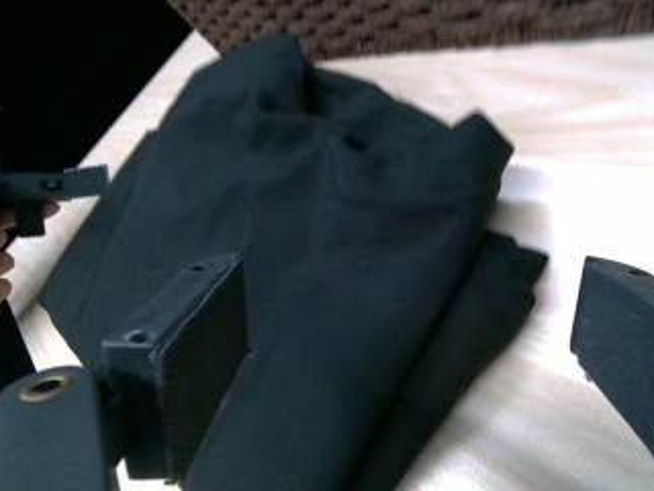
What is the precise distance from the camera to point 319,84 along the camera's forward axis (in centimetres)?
21.3

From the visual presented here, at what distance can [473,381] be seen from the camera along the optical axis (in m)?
0.128

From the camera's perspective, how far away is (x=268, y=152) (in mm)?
198

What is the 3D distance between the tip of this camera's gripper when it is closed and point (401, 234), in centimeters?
3.4

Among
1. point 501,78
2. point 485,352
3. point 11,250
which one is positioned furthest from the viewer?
point 11,250

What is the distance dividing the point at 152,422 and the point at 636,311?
8.0cm

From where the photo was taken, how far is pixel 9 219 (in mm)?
374

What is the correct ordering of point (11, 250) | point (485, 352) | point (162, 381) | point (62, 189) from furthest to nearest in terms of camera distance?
point (11, 250) > point (62, 189) > point (485, 352) > point (162, 381)

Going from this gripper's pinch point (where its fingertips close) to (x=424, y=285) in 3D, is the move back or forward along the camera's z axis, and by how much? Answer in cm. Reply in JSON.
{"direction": "forward", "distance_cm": 2.1}

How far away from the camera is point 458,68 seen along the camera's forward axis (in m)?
0.214

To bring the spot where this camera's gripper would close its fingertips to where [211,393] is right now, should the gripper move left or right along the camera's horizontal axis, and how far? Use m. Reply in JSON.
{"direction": "left", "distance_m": 0.039}

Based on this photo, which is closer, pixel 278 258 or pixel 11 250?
pixel 278 258

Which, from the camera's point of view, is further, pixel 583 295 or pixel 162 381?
pixel 583 295

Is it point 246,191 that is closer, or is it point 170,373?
point 170,373

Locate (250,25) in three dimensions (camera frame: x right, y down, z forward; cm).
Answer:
(-5.5, -16.0, 32.8)

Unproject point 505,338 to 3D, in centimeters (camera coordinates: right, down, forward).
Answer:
(5.3, 2.7, 12.7)

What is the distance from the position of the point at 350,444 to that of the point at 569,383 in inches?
2.47

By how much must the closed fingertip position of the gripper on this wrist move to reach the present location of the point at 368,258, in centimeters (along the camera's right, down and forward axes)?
(-0.4, -0.2, 3.6)

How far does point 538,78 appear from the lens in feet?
0.582

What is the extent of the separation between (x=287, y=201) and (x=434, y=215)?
0.218 feet

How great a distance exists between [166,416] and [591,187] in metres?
0.137

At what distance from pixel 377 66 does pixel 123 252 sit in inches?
6.99

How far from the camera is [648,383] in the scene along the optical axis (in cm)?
6.9

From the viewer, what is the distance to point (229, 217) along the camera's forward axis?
19.5 centimetres

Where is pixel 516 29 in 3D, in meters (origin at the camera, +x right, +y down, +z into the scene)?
(0.085, -0.096, 0.191)

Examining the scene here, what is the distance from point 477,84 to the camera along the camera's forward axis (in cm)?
19.9

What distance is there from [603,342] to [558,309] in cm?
4.4
